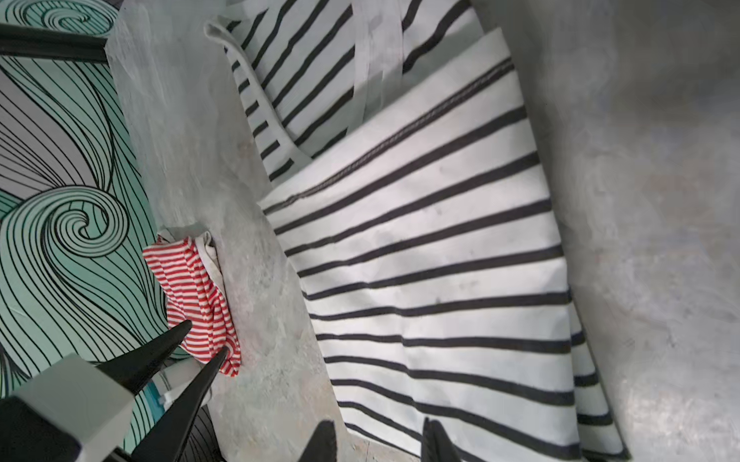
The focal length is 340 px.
- hey which is further back, the straps seen at (377, 37) or the point at (701, 422)
- the straps seen at (377, 37)
- dist the straps seen at (377, 37) to the point at (352, 257)?
- 4.7 in
- Who's closer to the camera, the point at (63, 240) or the point at (470, 397)?
- the point at (470, 397)
- Is the point at (92, 309) in excess of 10 in from the lens? Answer yes or no.
- yes
